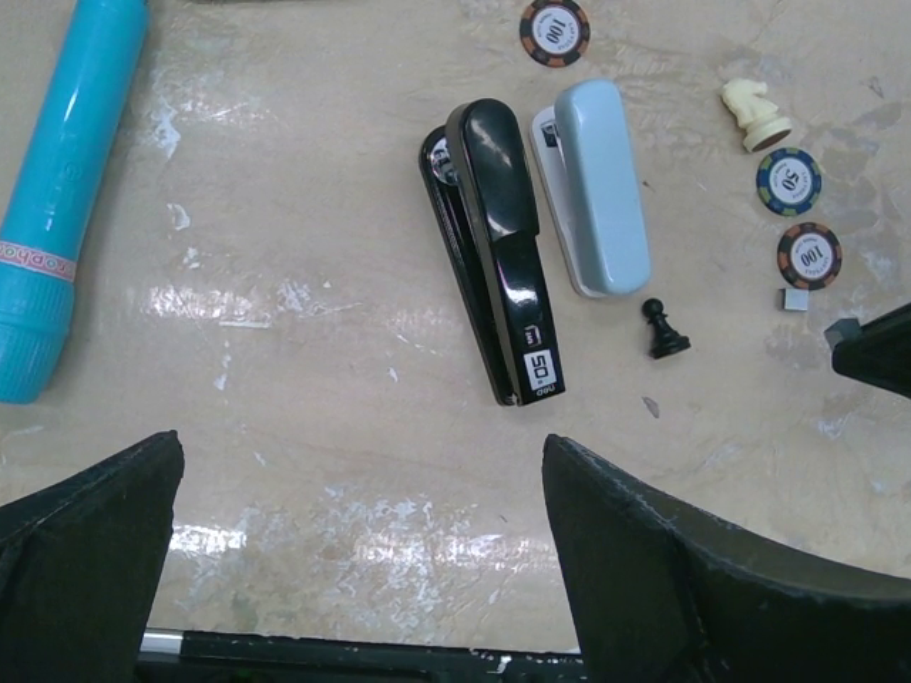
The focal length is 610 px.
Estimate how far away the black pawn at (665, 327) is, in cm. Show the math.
Physical size ≈ 3.1 cm
Endpoints: (661, 301), (671, 354)
Size in the image = √((671 - 661)² + (354 - 301)²) = 54 px
Depth = focal length · physical size / size in the image = 610 · 3.1 / 54 = 35.0 cm
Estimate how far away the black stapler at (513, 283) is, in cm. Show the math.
Physical size ≈ 14.1 cm
Endpoints: (456, 110), (551, 395)
Size in the image = √((551 - 456)² + (395 - 110)²) = 300 px
Depth = focal length · physical size / size in the image = 610 · 14.1 / 300 = 28.7 cm
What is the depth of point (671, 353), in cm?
34.3
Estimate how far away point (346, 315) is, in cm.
32.4
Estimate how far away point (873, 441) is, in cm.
35.9
